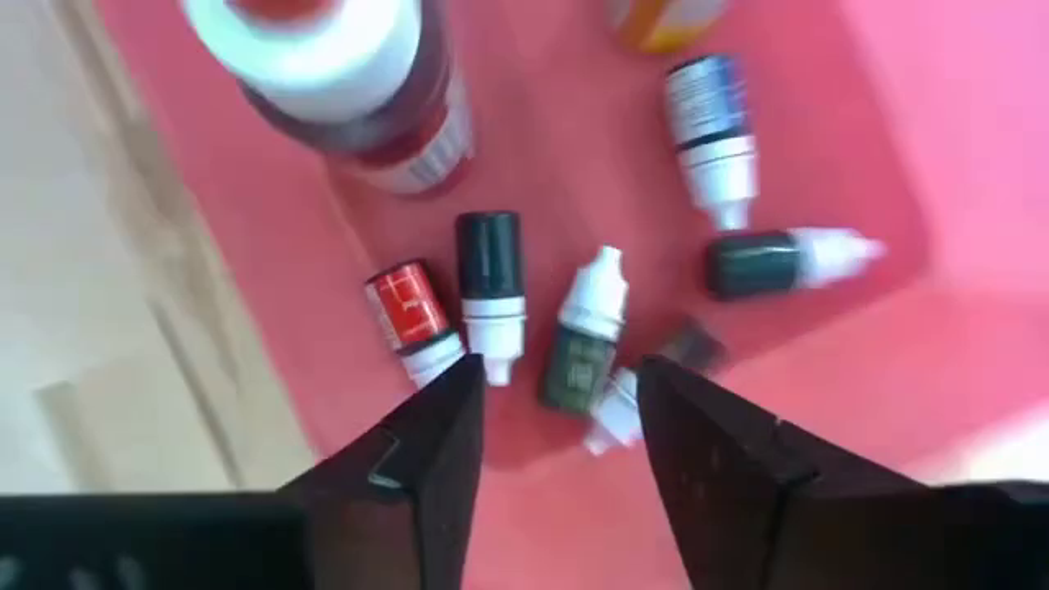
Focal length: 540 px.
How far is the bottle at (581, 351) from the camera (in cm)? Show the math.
Actual span ≈ 4.9 cm
Edge pixels: (566, 409), (610, 247)
Span in the image = √((610 − 566)² + (409 − 247)²) = 168 px
Depth = focal length × actual span / span in the image = 540 × 4.9 / 168 = 15.8 cm
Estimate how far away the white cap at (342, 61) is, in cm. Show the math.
Actual span ≈ 2.5 cm
Edge pixels: (220, 61), (412, 61)
Span in the image = 412 − 220 = 192 px
Depth = focal length × actual span / span in the image = 540 × 2.5 / 192 = 7.0 cm
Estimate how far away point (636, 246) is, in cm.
16.4
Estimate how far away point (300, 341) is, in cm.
16.3
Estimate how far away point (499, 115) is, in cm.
16.1
